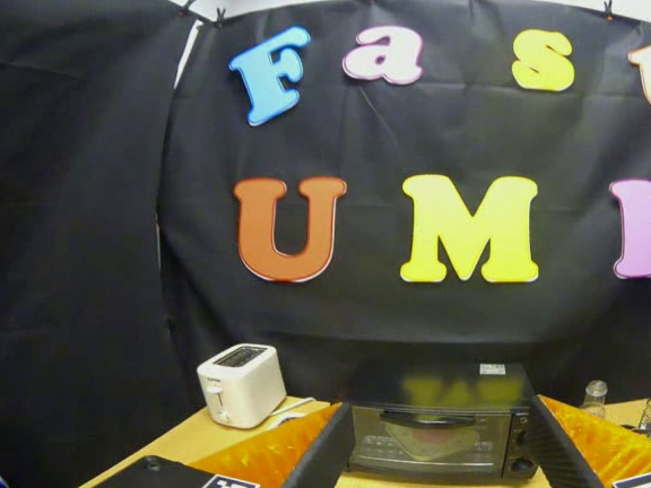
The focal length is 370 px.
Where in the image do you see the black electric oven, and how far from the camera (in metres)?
(437,437), 0.450 metres

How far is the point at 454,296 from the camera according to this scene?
0.788 metres

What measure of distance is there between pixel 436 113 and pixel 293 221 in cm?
47.6

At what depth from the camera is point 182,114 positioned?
96.5cm

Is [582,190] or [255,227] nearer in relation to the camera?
[582,190]

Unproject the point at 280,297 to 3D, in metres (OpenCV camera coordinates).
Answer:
(-0.119, 0.152, 0.914)

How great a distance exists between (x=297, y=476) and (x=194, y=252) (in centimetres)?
93.9

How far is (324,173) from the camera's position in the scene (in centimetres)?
90.7

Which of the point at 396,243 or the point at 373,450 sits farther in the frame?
the point at 396,243

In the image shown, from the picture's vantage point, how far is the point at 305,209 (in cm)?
91.5

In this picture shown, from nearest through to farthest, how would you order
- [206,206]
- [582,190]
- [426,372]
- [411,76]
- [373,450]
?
[373,450] < [426,372] < [582,190] < [411,76] < [206,206]

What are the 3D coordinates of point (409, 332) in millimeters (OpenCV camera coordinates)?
(190, 238, 809)

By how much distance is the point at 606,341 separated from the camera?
656 millimetres

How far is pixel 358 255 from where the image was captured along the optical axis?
868mm

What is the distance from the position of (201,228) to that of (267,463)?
921 millimetres

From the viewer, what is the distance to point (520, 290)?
2.422 ft

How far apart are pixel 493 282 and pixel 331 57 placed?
829 millimetres

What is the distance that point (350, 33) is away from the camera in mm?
904

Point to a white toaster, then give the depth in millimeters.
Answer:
(242,384), 673 millimeters
